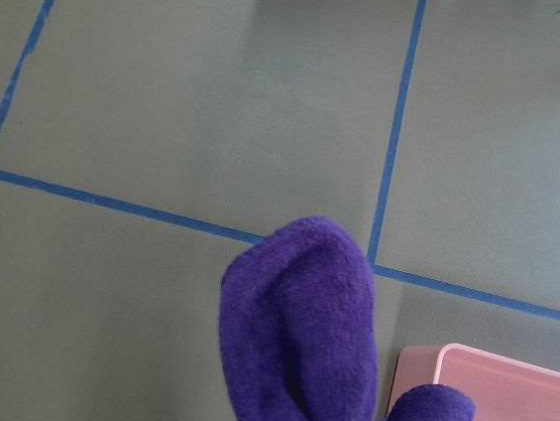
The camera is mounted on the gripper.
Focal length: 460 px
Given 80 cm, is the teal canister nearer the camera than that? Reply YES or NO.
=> Not in view.
